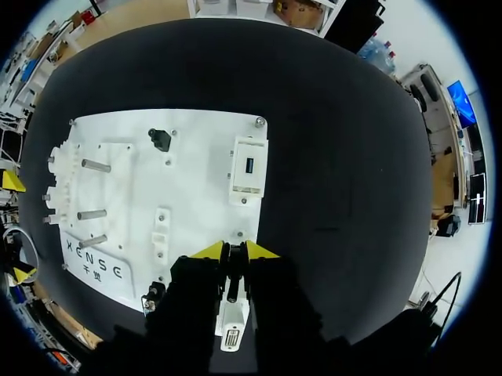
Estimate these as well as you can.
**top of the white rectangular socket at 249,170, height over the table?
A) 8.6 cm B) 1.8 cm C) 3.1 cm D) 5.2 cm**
C

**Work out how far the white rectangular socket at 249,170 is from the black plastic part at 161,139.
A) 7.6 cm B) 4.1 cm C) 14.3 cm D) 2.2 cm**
A

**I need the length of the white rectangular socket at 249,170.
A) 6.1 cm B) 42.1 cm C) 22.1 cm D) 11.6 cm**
A

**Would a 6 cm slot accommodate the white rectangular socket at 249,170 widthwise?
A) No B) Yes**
B

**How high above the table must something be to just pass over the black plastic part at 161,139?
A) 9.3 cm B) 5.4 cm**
B

